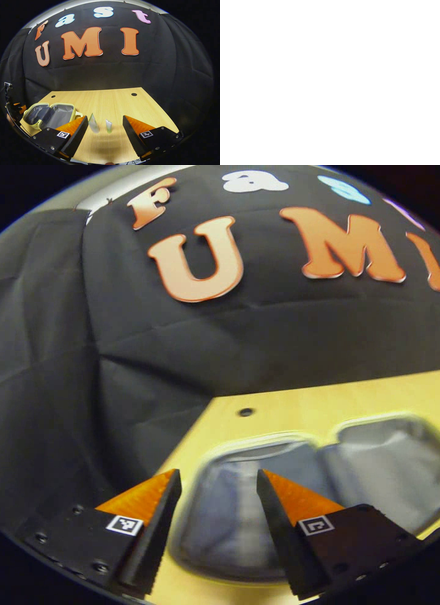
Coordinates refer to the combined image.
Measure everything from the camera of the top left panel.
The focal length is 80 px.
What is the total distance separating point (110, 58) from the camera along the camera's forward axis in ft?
1.873

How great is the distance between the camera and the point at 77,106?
0.509 m

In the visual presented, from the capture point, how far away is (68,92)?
71.1cm

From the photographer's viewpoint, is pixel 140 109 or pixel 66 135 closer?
pixel 66 135

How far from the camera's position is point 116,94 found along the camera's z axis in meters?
0.673

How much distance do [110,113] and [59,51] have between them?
69.4 centimetres

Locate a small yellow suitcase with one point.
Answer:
(37, 124)

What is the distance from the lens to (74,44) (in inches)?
18.97

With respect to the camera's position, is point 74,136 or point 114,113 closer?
point 74,136

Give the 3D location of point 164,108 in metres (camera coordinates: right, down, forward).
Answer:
(0.722, 0.346, 0.745)

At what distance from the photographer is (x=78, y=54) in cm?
53.0

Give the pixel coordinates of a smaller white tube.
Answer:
(109, 126)

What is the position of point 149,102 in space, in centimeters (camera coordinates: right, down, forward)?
(32.8, 17.3, 53.5)

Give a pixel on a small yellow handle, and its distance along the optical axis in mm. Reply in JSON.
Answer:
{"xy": [78, 114], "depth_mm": 369}

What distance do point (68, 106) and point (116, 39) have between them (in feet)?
2.060

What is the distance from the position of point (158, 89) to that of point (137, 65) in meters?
0.437

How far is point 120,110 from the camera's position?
0.474 m

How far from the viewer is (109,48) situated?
0.523 metres

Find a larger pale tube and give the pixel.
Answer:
[93, 123]

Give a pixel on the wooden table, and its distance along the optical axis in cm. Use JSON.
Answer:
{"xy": [104, 101], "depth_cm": 58.0}

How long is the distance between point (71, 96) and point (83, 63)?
1.189ft
